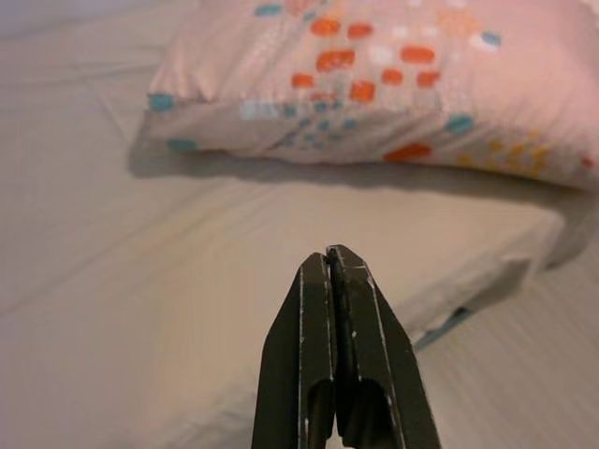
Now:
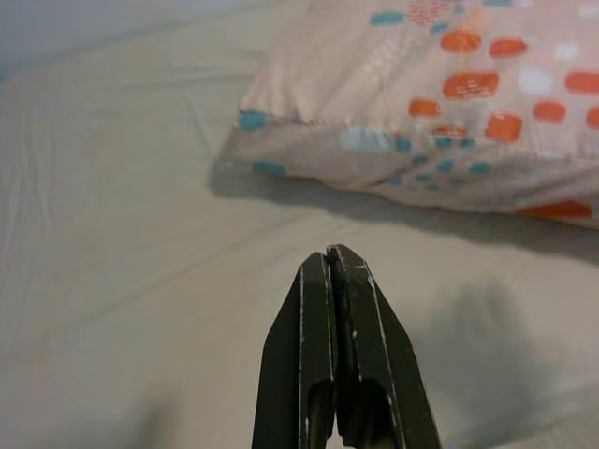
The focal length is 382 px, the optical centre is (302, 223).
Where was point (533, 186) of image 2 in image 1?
[388, 135]
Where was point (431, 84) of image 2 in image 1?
[306, 62]
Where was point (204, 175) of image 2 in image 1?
[122, 160]
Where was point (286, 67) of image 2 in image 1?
[187, 55]
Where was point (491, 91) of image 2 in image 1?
[350, 64]
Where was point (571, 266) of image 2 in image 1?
[429, 197]
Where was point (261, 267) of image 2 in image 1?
[185, 230]
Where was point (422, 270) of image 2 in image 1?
[320, 215]
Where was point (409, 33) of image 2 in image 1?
[286, 22]
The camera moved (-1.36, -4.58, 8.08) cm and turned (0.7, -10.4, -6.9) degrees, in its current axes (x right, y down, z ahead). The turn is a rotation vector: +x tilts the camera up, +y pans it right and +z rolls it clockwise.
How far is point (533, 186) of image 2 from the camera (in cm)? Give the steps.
In image 1: (388, 135)
Lens distortion: small
Without the rotation = (388, 135) rotated by (-0.7, 10.4, 6.9) degrees = (475, 150)
Disparity in x = 475 - 533 = -58 px
Pixels from centre = 475 - 302 = 173 px
Depth = (focal length * move right - pixels from centre * move ahead) / disparity = (382 * (-1.36) - 173 * 8.08) / (-58) = (-519.52 - 1397.84) / (-58) = -1917.36 / (-58) = 33.1 cm
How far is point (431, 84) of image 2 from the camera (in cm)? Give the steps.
In image 1: (306, 62)
Lens distortion: small
Without the rotation = (306, 62) rotated by (-0.7, 10.4, 6.9) degrees = (395, 70)
Disparity in x = 395 - 431 = -36 px
Pixels from centre = 395 - 302 = 93 px
Depth = (focal length * move right - pixels from centre * move ahead) / disparity = (382 * (-1.36) - 93 * 8.08) / (-36) = (-519.52 - 751.44) / (-36) = -1270.96 / (-36) = 35.3 cm
